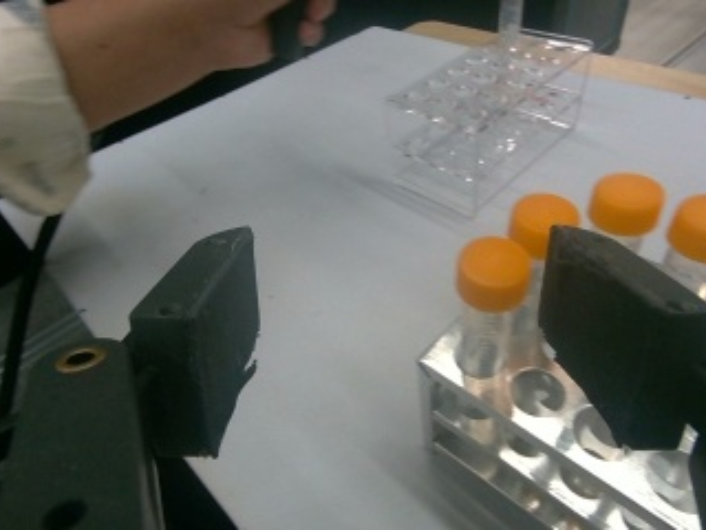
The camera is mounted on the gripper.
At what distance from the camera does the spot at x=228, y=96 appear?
0.545 m.
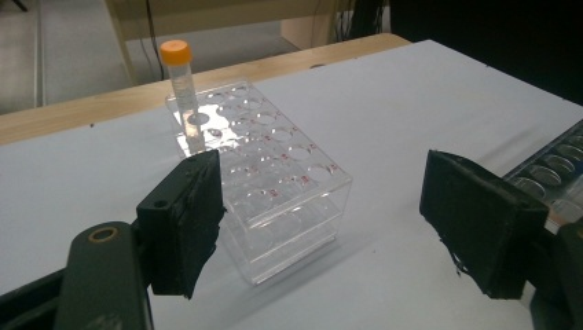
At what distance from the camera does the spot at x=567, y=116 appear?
0.408 m.
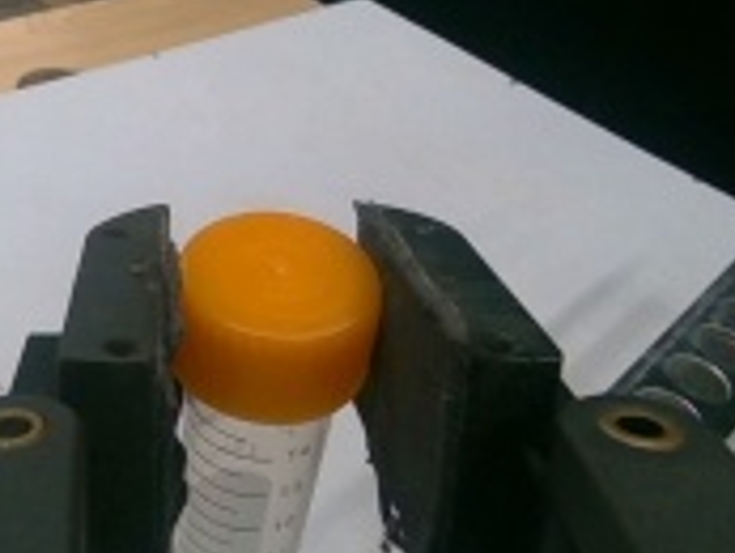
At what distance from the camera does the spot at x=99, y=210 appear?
0.391 m.
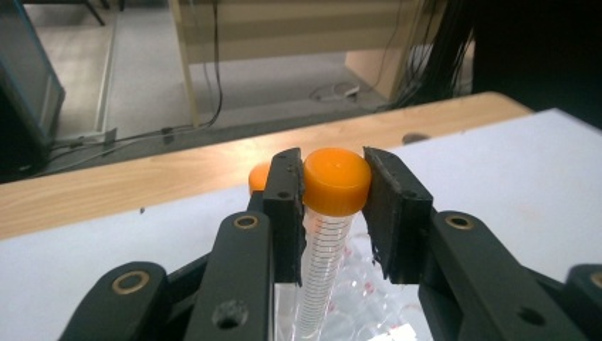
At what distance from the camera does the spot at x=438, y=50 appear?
1.339 m.
